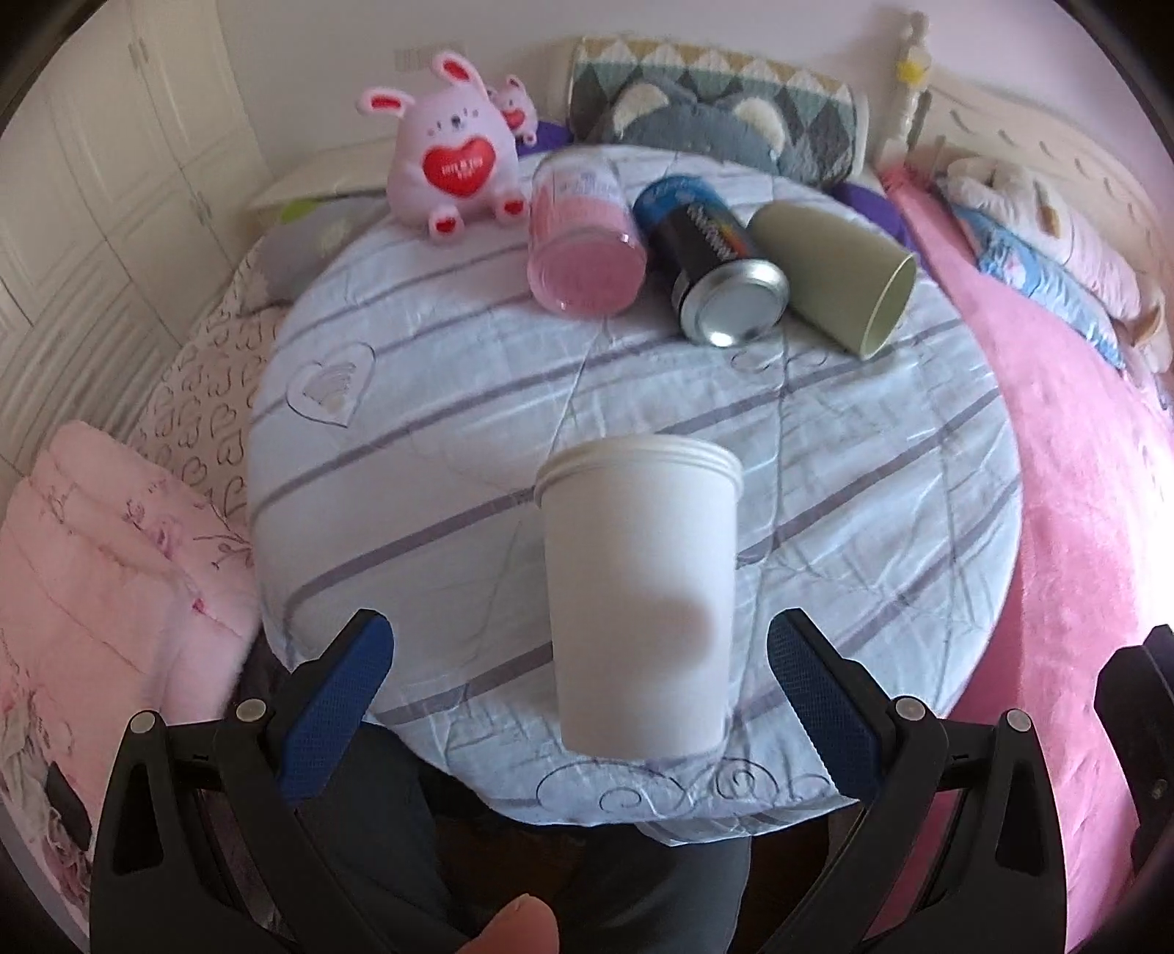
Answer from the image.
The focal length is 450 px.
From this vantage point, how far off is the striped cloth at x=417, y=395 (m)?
0.229 m
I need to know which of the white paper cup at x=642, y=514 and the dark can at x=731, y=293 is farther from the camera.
The dark can
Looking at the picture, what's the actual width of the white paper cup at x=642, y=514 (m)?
0.059 m
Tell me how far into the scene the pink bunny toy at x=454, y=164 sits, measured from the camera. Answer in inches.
10.6 in
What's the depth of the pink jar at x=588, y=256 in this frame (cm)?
21.8 cm
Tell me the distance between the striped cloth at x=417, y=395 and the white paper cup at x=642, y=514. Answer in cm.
15.5 cm
